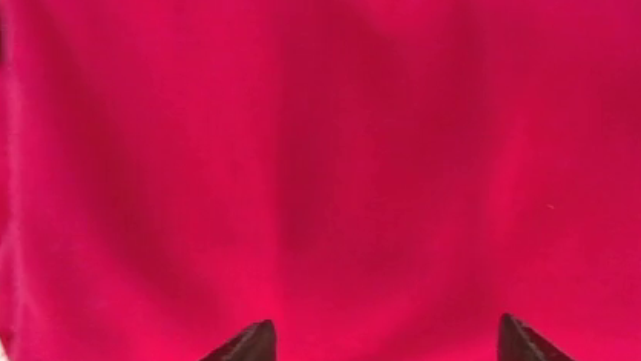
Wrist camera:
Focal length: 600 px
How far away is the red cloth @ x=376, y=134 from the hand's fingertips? Looks like 51 millimetres.
